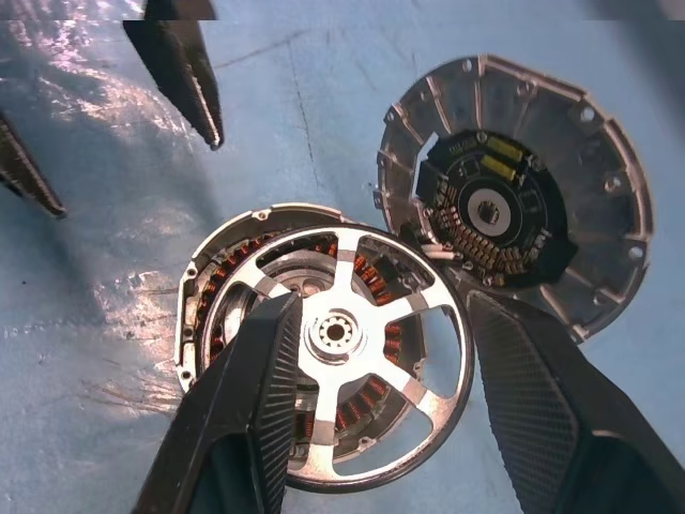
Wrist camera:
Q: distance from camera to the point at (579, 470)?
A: ~6.1 centimetres
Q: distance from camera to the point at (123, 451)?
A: ~13.3 centimetres
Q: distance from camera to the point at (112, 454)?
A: ~13.2 centimetres
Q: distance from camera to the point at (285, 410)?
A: ~7.9 centimetres
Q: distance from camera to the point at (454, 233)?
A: ~13.4 centimetres
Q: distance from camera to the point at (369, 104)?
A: ~22.9 centimetres
